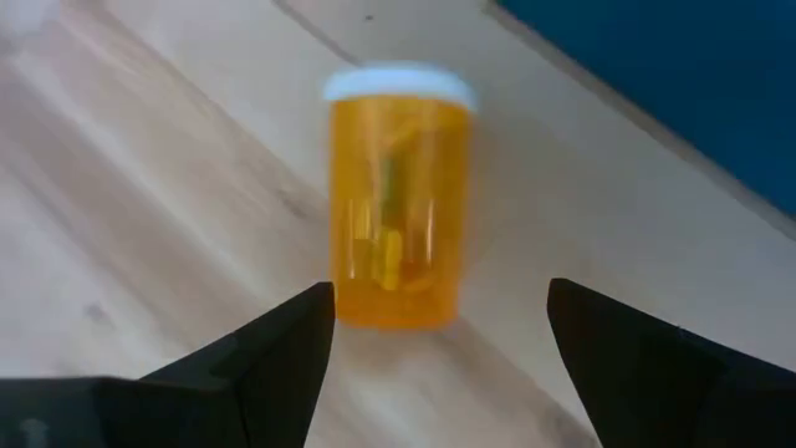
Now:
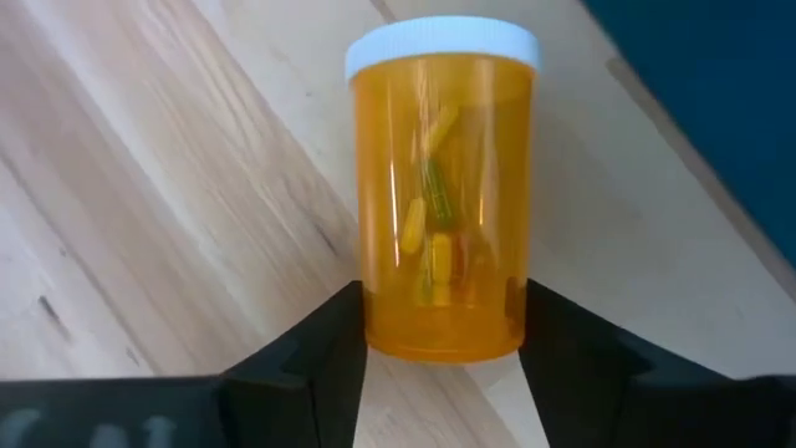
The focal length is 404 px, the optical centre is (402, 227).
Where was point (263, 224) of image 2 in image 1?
[240, 205]
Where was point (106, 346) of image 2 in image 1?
[143, 330]
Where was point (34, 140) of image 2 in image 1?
[62, 185]
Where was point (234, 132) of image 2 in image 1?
[205, 140]
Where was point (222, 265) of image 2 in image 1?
[216, 245]
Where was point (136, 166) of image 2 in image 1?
[138, 185]
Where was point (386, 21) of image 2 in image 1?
[300, 25]
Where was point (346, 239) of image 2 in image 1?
[305, 201]
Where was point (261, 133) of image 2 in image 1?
[225, 136]
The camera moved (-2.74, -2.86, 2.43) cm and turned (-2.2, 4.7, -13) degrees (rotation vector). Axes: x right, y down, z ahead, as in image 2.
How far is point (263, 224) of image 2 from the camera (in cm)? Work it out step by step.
Match in image 1: (240, 205)
Lens distortion: small
With the camera's turn undone = (240, 205) rotated by (2.2, -4.7, 13) degrees = (211, 147)
Disparity in y = 147 − 224 = -77 px
Pixels from centre = 147 − 227 = -80 px
Depth = (focal length × move down − pixels from centre × move ahead) / disparity = (404 × (-2.86) − (-80) × 2.43) / (-77) = (-1155.44 − (-194.4)) / (-77) = -961.04 / (-77) = 12.5 cm
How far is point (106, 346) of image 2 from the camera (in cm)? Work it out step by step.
Match in image 1: (143, 330)
Lens distortion: small
With the camera's turn undone = (143, 330) rotated by (2.2, -4.7, 13) degrees = (80, 252)
Disparity in y = 252 − 346 = -94 px
Pixels from centre = 252 − 227 = 25 px
Depth = (focal length × move down − pixels from centre × move ahead) / disparity = (404 × (-2.86) − 25 × 2.43) / (-94) = (-1155.44 − 60.75) / (-94) = -1216.19 / (-94) = 12.9 cm
